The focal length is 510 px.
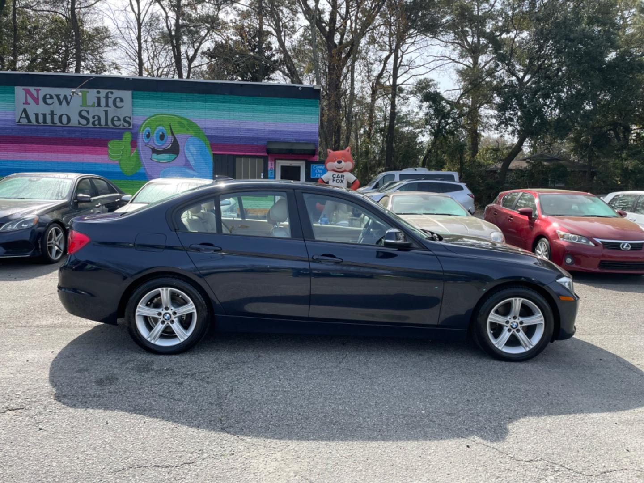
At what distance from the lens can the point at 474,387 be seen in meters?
3.93

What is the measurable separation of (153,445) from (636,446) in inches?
116

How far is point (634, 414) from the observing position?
3588 mm

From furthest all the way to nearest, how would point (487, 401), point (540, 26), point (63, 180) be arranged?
point (540, 26) > point (63, 180) > point (487, 401)

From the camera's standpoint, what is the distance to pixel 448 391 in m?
3.82

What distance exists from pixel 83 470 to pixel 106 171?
17.6 meters

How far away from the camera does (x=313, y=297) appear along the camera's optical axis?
4301 millimetres

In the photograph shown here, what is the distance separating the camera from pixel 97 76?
1784 cm

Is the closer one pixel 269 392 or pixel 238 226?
pixel 269 392

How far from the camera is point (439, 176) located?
18.9 m

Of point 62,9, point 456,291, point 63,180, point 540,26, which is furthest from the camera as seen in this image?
point 62,9

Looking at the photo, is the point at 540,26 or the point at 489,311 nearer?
the point at 489,311

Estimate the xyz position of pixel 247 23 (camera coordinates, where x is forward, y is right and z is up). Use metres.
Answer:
(26.33, -3.87, 11.34)

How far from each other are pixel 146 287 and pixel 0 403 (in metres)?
1.30

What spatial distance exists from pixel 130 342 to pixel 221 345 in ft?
2.70

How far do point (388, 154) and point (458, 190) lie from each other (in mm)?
15911

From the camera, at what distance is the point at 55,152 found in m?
18.3

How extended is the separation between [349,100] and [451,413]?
29824 mm

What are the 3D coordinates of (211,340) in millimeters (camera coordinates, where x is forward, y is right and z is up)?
(4758, -1034, -925)

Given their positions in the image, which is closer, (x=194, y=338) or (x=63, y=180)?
(x=194, y=338)

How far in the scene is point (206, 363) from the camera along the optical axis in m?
4.18

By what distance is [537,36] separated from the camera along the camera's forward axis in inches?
981

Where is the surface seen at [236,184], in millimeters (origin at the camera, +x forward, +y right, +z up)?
(4535, -766, 514)
